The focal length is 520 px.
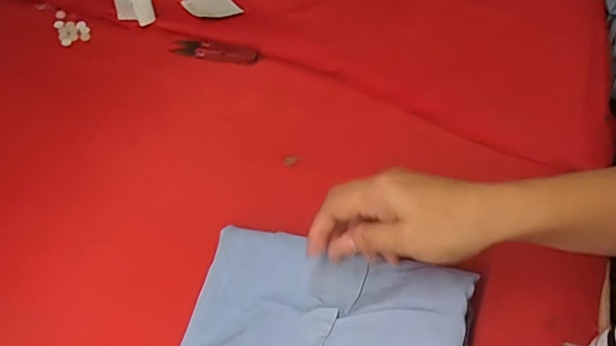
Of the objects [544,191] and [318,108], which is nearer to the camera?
[544,191]

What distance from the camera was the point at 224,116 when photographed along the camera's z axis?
52.9 cm

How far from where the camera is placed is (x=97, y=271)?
0.481m

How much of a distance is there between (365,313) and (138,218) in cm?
25.1

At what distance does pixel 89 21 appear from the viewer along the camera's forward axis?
611mm

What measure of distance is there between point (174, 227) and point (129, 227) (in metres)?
0.043

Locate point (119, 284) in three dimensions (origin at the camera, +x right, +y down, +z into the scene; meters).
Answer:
(-0.175, 0.103, 0.478)

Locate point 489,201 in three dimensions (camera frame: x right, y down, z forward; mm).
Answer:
(114, 18, 325)

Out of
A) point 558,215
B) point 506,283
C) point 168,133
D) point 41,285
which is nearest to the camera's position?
point 558,215

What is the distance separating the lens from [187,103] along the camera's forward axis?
1.792 ft

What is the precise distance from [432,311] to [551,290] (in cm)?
11.0

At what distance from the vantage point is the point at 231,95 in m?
0.544

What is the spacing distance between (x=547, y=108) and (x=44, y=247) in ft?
1.655

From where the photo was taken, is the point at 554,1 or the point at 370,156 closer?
the point at 370,156

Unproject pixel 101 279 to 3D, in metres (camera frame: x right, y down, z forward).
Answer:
(-0.192, 0.099, 0.478)

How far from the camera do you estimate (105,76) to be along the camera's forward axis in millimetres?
579

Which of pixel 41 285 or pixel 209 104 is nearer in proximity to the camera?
pixel 41 285

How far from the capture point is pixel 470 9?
586 millimetres

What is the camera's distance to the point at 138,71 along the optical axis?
57.7cm

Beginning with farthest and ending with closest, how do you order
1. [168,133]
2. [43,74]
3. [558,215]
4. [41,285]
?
[43,74] > [168,133] > [41,285] > [558,215]

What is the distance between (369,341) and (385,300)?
30mm

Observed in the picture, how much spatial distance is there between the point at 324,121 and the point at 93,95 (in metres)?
0.261

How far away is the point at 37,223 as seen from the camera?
0.499m
